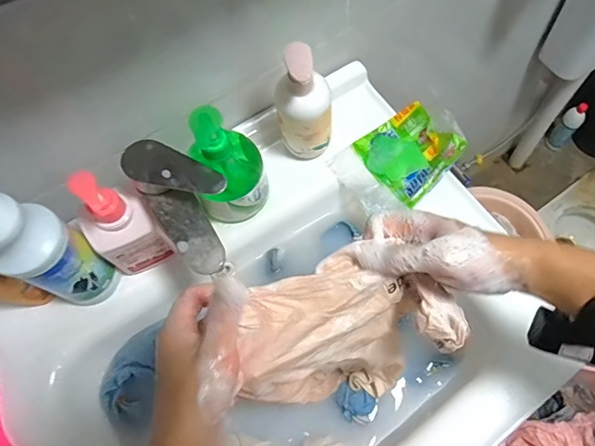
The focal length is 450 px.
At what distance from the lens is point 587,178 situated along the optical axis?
4.645 feet

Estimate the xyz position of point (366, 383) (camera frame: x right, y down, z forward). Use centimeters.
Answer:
(8.0, 18.5, 50.8)

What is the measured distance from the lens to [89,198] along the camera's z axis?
42.1 centimetres

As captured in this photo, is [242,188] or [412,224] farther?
[242,188]

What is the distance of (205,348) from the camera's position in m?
0.297

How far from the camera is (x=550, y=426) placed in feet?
3.194

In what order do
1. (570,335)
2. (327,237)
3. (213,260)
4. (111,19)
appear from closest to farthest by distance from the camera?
(570,335) < (213,260) < (111,19) < (327,237)

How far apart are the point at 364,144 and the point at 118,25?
0.990 ft

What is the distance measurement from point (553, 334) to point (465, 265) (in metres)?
0.109

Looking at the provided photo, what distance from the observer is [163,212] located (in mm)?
453

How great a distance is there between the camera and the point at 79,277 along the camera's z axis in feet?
1.572

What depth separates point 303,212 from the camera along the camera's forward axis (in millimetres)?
596

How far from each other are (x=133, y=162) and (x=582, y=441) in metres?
1.092

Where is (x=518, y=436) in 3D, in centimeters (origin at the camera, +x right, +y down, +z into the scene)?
(51.3, 49.7, 97.8)

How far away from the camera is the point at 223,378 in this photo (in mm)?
293

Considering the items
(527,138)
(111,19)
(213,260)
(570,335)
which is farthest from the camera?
(527,138)

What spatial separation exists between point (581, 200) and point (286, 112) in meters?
1.301

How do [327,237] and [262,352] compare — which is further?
[327,237]

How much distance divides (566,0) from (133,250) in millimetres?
887

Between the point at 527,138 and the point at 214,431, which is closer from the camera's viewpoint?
the point at 214,431

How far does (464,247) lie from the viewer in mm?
296

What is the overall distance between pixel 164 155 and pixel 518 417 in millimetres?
441

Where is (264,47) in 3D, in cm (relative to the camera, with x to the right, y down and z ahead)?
(-3.5, -20.2, 54.8)
